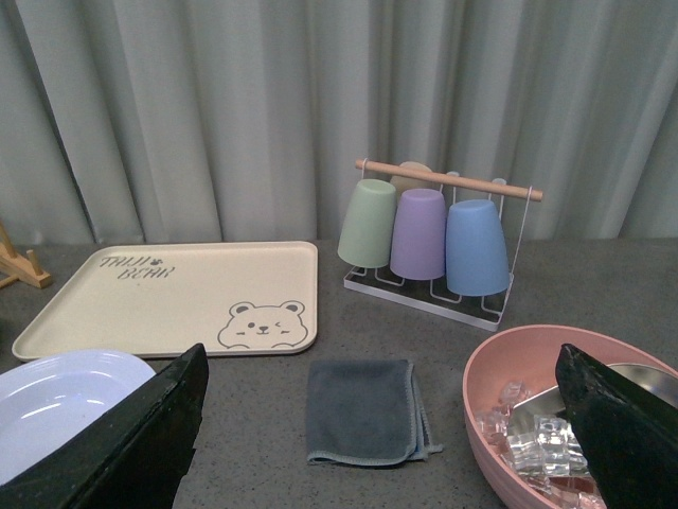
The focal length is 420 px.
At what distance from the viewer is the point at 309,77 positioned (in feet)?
2.194

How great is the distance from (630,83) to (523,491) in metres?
0.696

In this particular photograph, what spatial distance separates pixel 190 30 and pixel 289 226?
344mm

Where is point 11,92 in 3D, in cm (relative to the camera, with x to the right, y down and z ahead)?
(-49.2, -25.0, 62.7)

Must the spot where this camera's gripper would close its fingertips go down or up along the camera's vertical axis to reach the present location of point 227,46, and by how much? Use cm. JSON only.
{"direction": "up", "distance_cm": 33.5}

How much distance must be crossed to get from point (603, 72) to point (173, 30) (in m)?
0.658

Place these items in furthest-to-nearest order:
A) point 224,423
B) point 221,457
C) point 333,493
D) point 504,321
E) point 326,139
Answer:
point 326,139 > point 504,321 > point 224,423 > point 221,457 > point 333,493

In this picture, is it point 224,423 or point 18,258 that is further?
point 18,258

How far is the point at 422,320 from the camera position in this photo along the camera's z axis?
1.911ft

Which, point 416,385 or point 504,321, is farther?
point 504,321

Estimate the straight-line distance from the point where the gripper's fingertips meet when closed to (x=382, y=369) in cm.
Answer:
39.7

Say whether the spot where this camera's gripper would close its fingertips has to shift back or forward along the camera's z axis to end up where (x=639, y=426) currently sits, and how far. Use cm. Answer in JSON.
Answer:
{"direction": "back", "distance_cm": 2.5}

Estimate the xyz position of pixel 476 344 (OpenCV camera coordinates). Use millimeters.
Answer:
(175, 108, 540)

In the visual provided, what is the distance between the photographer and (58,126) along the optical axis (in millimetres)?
649

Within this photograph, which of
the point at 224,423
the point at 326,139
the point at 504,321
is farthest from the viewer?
the point at 326,139

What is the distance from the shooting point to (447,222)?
53.3cm

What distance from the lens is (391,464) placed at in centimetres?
38.5

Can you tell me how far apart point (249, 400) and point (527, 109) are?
638 mm

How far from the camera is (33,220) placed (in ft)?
2.458

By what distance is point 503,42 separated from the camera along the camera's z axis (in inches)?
24.90

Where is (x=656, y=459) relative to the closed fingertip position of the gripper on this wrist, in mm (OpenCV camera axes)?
(47, 12, -28)

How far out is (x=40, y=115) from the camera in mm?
655

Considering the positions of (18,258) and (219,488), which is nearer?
(219,488)

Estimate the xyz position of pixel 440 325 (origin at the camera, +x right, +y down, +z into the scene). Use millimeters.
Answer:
(137, 89, 573)

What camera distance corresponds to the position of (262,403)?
18.03 inches

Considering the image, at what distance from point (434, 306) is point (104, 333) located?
17.70 inches

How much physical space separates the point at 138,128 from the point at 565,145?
0.708 meters
